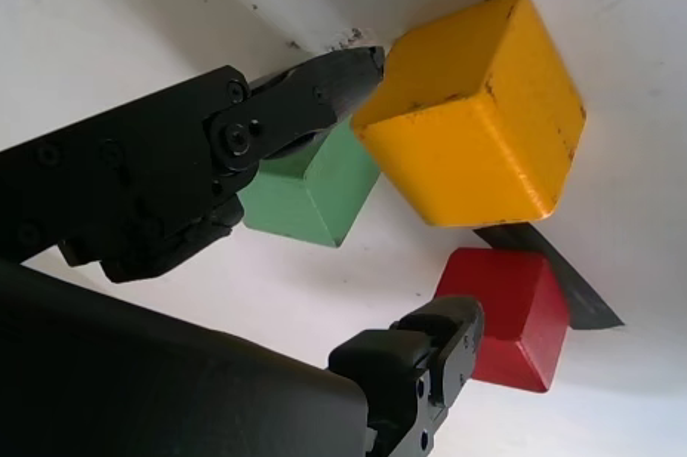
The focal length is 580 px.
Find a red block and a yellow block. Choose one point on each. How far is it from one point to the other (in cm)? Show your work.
Red block: at (515, 286), depth ≈ 25.4 cm
Yellow block: at (473, 122), depth ≈ 15.0 cm
Gap across the image ≈ 6.8 cm
Depth gap = 25.4 - 15.0 = 10.4 cm
Total distance = sqrt(gap across the image^2 + depth gap^2) = sqrt(6.8^2 + 10.4^2) = 12.4 cm
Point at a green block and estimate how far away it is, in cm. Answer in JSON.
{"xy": [308, 195], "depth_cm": 21.5}
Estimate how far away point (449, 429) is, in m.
0.54
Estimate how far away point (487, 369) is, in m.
0.27
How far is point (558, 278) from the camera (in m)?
0.27
